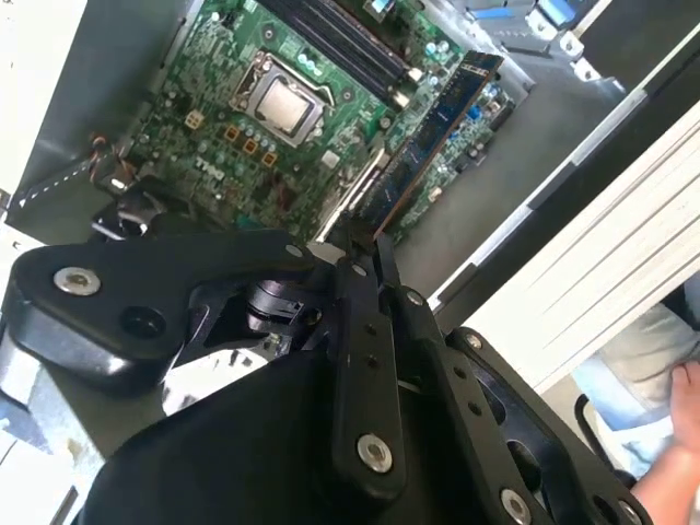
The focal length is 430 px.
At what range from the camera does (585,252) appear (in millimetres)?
449

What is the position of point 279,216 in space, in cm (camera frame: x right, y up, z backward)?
(-6.5, 4.3, -40.5)

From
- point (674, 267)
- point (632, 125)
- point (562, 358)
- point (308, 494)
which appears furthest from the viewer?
point (562, 358)

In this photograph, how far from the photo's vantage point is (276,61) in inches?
13.34

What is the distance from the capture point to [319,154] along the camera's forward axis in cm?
37.9

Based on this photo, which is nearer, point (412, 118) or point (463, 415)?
point (463, 415)

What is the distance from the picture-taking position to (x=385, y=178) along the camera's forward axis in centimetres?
16.3

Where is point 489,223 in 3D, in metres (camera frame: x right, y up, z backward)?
(0.099, 0.027, -0.305)

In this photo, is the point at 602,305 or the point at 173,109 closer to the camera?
the point at 173,109

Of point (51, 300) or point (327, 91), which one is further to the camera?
point (327, 91)

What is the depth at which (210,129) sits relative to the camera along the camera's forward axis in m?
0.37

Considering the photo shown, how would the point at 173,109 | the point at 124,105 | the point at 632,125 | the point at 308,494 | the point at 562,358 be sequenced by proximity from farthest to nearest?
1. the point at 562,358
2. the point at 173,109
3. the point at 124,105
4. the point at 632,125
5. the point at 308,494

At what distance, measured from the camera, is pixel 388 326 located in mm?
96

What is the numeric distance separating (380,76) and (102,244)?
310mm

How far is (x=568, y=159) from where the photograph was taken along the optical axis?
231 millimetres

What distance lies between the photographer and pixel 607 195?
231 millimetres

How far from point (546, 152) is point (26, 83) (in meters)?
0.30

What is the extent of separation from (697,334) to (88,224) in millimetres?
1005

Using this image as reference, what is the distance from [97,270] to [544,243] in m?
0.23

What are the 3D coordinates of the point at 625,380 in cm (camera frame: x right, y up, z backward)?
(51.5, -22.1, -79.8)

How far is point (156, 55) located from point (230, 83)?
0.185ft

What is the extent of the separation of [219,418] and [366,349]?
31 mm

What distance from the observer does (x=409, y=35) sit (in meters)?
0.33
